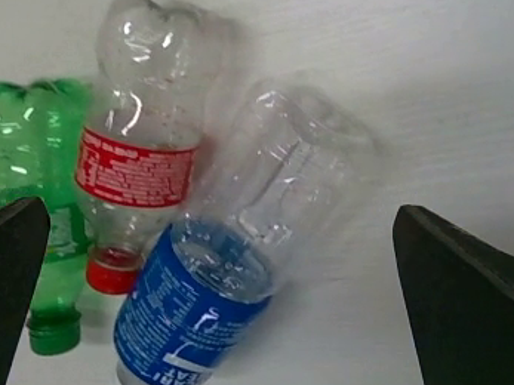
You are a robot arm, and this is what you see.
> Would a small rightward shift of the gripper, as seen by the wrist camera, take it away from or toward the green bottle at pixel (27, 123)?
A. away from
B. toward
A. away from
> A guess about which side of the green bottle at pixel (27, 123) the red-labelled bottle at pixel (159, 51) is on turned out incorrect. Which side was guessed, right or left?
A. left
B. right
A. left
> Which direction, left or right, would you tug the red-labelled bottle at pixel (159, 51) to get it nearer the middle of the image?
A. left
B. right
B. right
